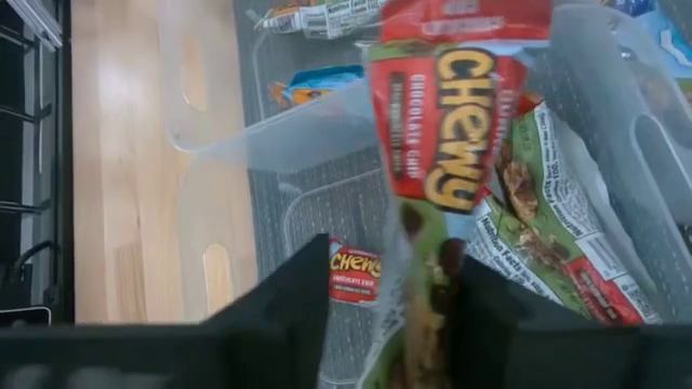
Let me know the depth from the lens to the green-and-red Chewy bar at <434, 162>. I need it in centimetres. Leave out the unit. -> 7.1
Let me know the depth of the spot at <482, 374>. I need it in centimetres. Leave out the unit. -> 6.9
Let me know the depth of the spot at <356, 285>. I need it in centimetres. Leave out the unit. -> 19.5
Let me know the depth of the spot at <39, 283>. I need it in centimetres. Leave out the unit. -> 31.1
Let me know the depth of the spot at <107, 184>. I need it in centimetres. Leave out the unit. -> 32.0
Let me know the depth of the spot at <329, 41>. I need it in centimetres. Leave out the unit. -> 24.8
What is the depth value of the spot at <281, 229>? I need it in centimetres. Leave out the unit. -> 23.5
